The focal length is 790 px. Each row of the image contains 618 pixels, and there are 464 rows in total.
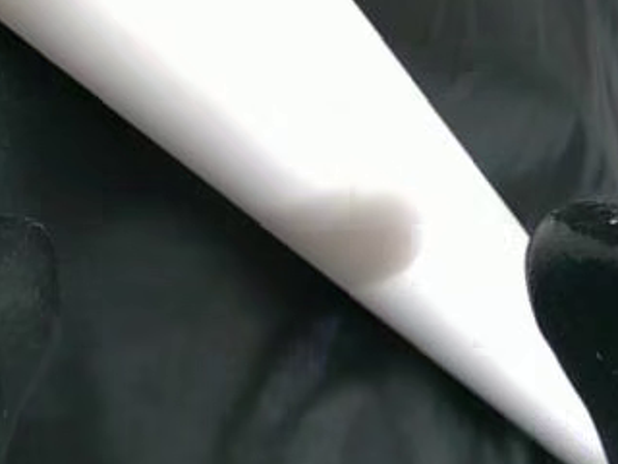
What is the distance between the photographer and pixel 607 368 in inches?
3.33

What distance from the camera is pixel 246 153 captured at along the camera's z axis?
11.1cm

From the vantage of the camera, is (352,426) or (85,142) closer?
(85,142)

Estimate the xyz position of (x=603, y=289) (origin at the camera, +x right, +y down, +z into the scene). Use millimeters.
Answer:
(30, 6, 84)

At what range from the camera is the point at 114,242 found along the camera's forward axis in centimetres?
11.5

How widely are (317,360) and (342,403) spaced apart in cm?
1.2

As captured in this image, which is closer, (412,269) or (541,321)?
(541,321)

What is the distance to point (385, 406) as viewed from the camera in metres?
0.17

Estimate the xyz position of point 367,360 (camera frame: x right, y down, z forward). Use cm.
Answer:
(1.2, 2.6, 16.4)

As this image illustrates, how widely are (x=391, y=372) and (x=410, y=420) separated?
1.4 cm

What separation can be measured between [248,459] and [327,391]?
2.3 cm

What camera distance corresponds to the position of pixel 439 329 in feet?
0.51

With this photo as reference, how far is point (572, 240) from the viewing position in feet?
0.30

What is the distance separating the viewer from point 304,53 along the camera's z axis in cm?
11.0

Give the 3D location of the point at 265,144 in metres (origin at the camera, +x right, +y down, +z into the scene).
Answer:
(-0.006, -0.012, 0.111)

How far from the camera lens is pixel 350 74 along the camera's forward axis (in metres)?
0.12

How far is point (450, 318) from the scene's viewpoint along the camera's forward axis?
15.3 cm

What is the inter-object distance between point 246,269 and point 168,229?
0.062ft

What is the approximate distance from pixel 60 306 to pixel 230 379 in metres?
0.04

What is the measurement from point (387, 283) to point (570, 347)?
5.0cm

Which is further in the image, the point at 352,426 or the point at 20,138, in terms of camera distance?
the point at 352,426
